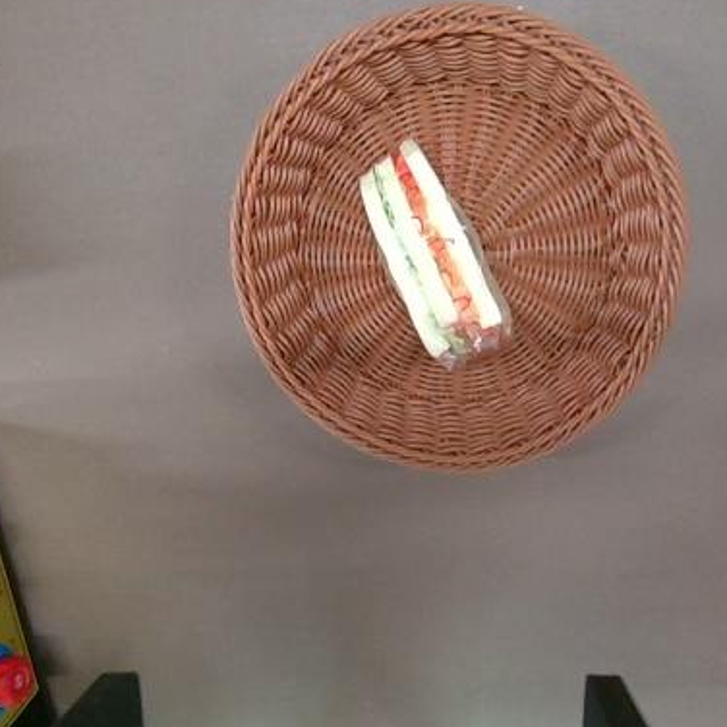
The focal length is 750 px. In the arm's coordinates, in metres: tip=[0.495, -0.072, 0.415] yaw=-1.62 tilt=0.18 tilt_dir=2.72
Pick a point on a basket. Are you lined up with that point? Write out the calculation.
Basket: at (538, 134)
Where the gripper would land: (441, 334)
Gap right in the picture ≈ 0.064 m
Gap up in the picture ≈ 0.136 m
Picture right, in the arm's axes = (cos(yaw), sin(yaw)) = (cos(-1.62), sin(-1.62)) = (-0.049, -0.999)
Picture up, in the arm's axes = (-sin(yaw), cos(yaw)) = (0.999, -0.049)
Move = gap right × picture right + gap up × picture up = 0.064 × (-0.049, -0.999) + 0.136 × (0.999, -0.049) = (0.133, -0.071) m
Target = tip + move = (0.495, -0.072) + (0.133, -0.071) = (0.628, -0.143) m
Distance to move = √(0.133² + (-0.071)²) = 0.151 m
Lined up (within 0.02 m)? 0.151 ≥ 0.02, so no
